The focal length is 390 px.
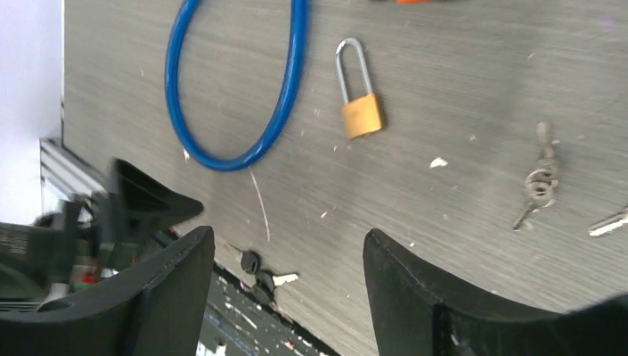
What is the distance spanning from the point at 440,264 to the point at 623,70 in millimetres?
152

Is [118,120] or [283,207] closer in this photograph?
[283,207]

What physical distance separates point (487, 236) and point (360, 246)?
0.096 m

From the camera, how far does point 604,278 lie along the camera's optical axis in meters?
0.222

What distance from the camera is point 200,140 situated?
411 mm

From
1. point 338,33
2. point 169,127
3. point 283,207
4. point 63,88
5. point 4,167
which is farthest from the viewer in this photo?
point 4,167

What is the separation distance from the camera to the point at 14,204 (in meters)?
0.676

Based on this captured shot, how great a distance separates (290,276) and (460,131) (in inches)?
7.76

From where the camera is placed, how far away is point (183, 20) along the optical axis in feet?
1.273

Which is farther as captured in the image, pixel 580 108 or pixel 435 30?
pixel 435 30

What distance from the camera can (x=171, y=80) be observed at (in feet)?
1.362

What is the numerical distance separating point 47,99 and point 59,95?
0.020 meters

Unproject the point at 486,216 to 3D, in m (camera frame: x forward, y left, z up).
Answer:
(0.254, -0.111, -0.025)

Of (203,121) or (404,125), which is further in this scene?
(203,121)

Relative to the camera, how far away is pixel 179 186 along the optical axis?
445 millimetres

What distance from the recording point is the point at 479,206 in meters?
0.255

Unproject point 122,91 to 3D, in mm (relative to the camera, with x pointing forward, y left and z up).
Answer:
(489, 249, 112)

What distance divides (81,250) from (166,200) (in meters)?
0.075

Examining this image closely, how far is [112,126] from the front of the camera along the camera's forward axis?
0.518 meters

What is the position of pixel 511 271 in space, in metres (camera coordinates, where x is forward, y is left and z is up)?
(0.249, -0.126, -0.060)

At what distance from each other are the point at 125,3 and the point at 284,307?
40.2 cm

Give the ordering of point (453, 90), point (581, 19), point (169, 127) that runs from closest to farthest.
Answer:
point (581, 19)
point (453, 90)
point (169, 127)

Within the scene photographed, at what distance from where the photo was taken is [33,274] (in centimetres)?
20.5
